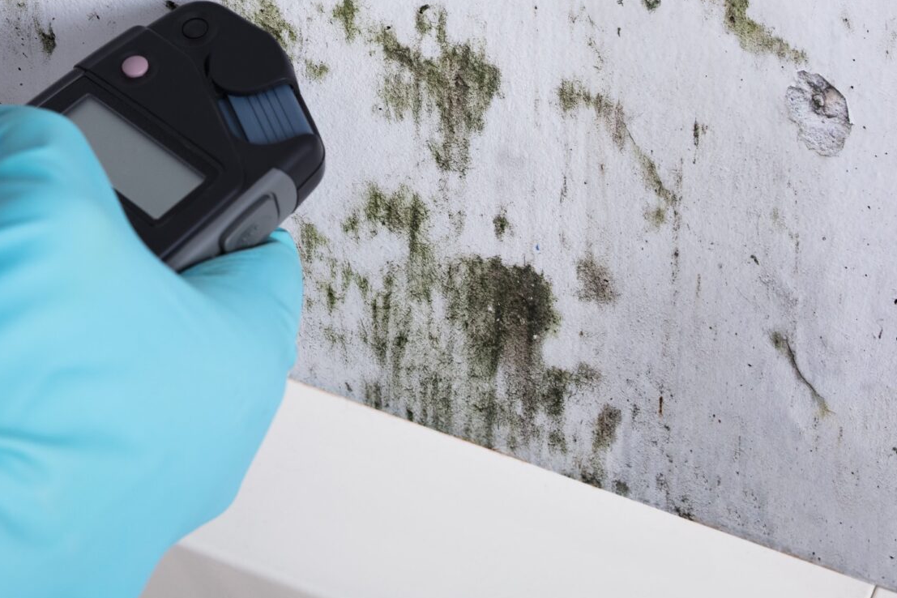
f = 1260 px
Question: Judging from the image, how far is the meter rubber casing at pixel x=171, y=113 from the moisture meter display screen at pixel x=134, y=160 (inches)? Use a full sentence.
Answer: A string stretched from the meter rubber casing at pixel x=171, y=113 to the moisture meter display screen at pixel x=134, y=160 would measure 0.5 in.

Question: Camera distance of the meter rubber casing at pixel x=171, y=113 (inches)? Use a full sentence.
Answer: The distance between the lens and the meter rubber casing at pixel x=171, y=113 is 10.5 in.

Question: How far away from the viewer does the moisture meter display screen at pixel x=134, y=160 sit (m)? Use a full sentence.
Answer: In camera coordinates, the moisture meter display screen at pixel x=134, y=160 has a depth of 0.264 m.

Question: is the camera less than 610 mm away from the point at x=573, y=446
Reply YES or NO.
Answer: YES

